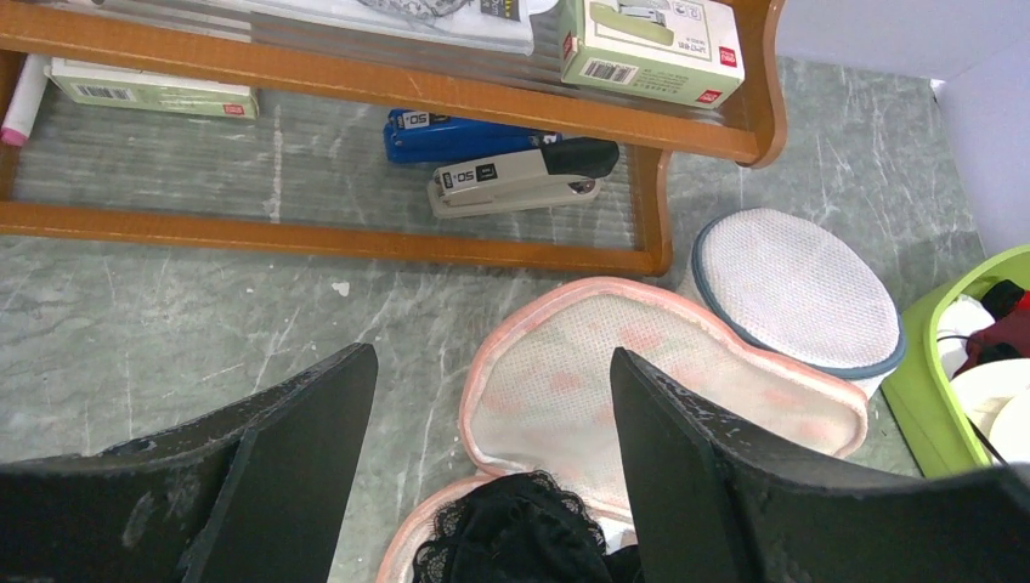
direction to move the wooden rack at pixel <358, 73> to reach the laundry bag at pixel <535, 415>, left or right: right
Pushing the stapler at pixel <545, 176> to the wooden rack at pixel <358, 73> moves it, in depth from the camera, closer
In image terms, the vertical direction the laundry bag at pixel <535, 415> must move to reach the wooden rack at pixel <358, 73> is up.
The photo shows the stapler, relative to the wooden rack at pixel <358, 73>, on the right.
